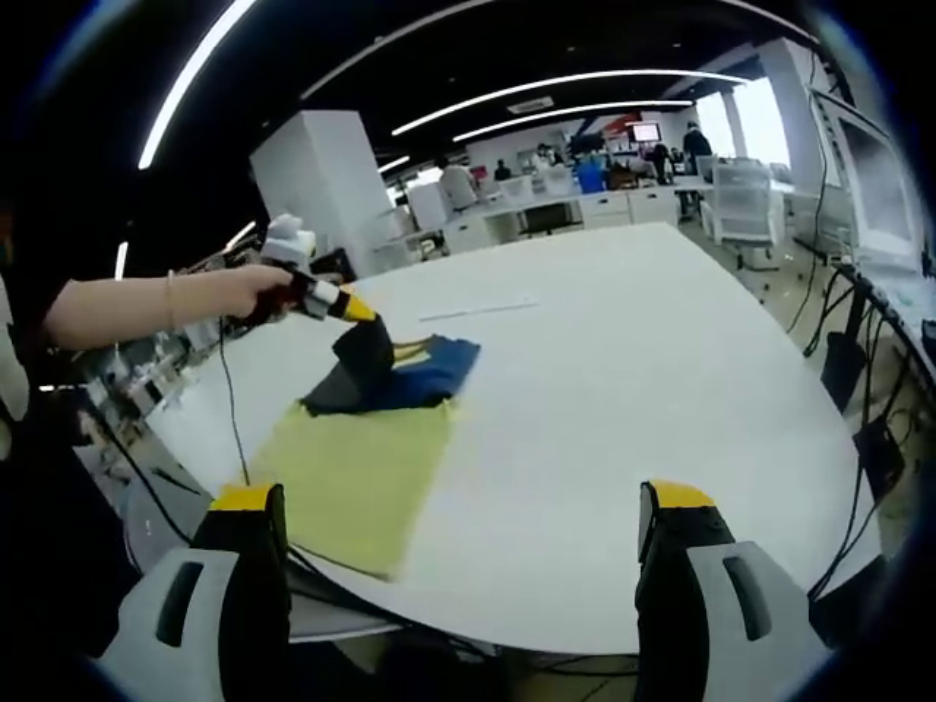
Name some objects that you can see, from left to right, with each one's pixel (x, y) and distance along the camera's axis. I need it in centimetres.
- yellow-green cloth: [356, 487], 33.4 cm
- white cabinet: [395, 255], 327.7 cm
- white cabinet: [462, 234], 249.9 cm
- white office chair: [518, 190], 222.4 cm
- white office chair: [557, 180], 213.3 cm
- computer monitor: [588, 142], 469.1 cm
- white cabinet: [610, 208], 195.9 cm
- computer monitor: [642, 132], 334.1 cm
- white cabinet: [651, 205], 182.3 cm

